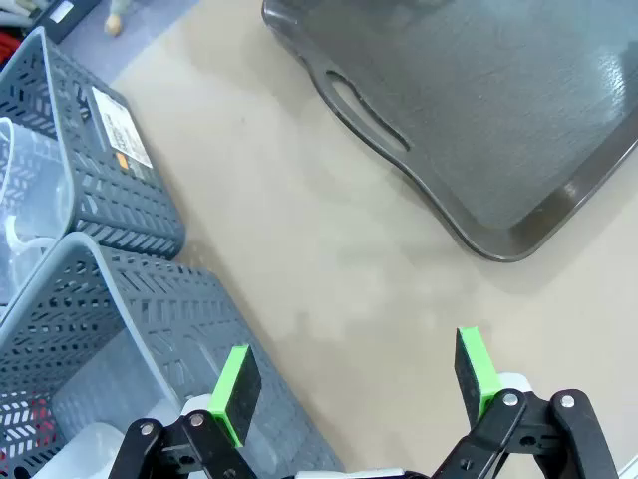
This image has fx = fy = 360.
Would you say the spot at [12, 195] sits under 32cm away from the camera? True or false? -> True.
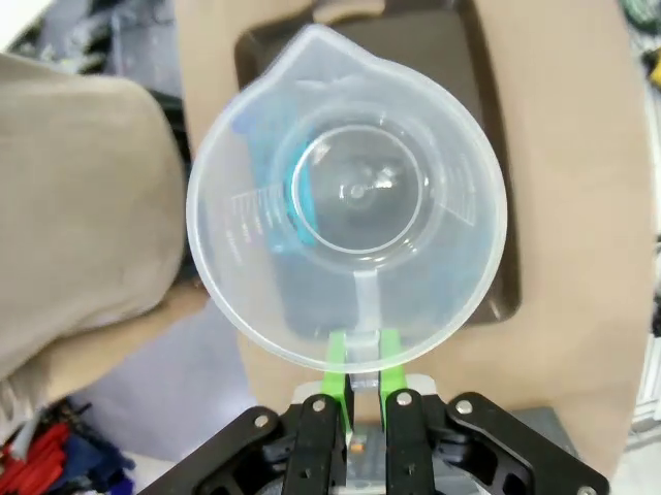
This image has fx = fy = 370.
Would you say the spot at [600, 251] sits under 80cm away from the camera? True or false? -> True.
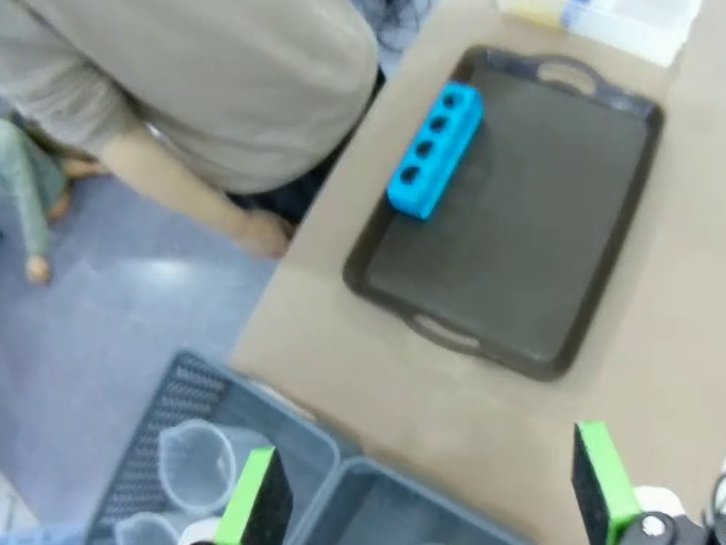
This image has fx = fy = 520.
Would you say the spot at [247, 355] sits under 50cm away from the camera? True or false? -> False.
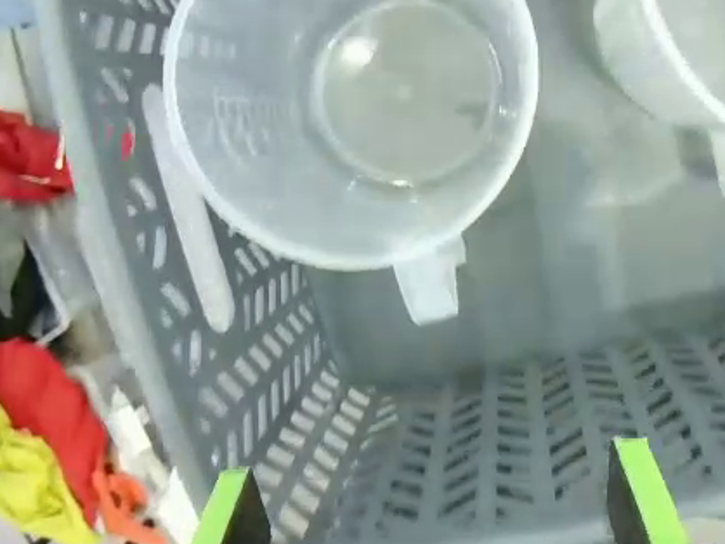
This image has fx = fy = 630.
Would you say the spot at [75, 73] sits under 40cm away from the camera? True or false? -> True.
